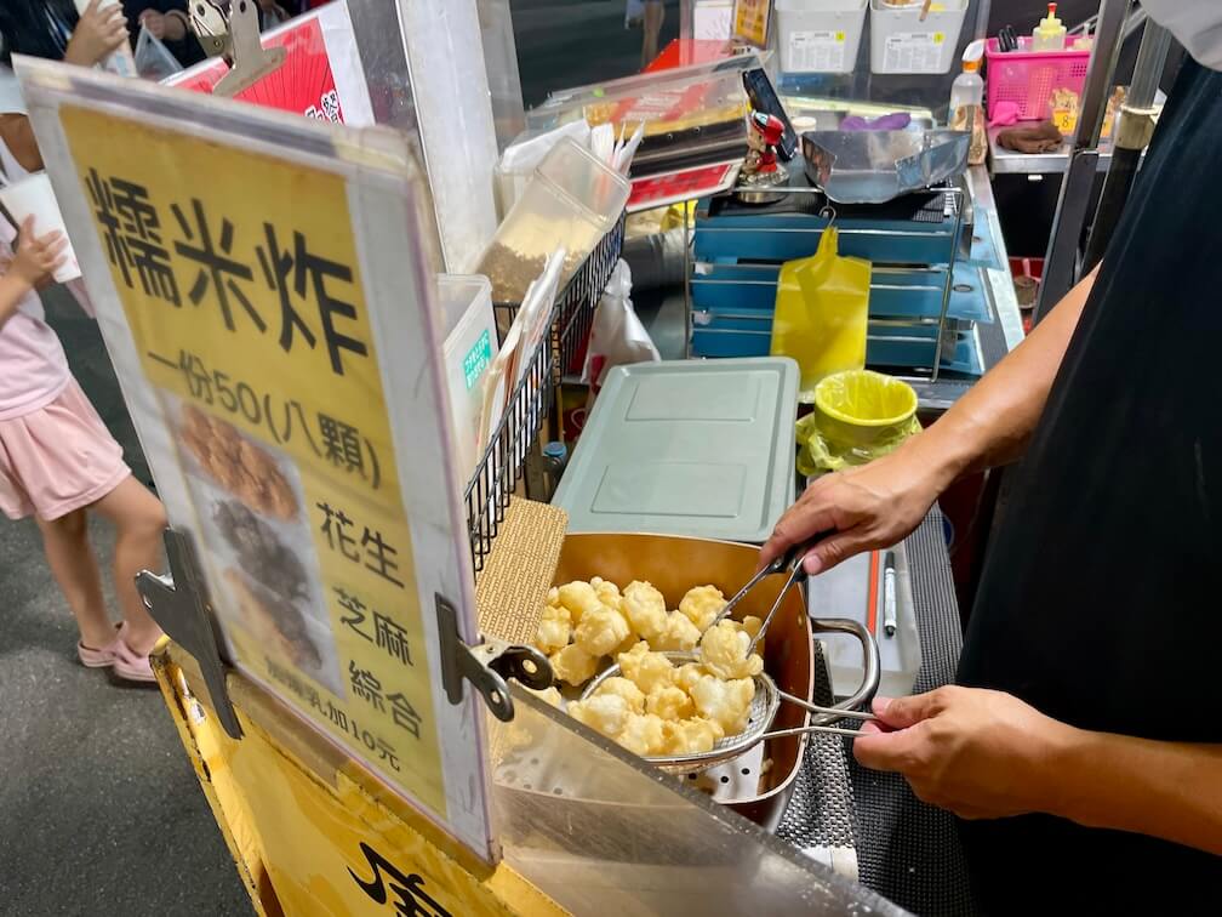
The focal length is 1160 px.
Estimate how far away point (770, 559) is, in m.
1.107
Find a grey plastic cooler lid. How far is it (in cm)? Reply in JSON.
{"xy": [686, 450], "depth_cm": 133.2}
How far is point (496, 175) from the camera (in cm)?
129.2
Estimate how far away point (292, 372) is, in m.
0.639
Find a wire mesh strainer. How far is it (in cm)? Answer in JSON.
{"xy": [748, 735], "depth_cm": 98.0}
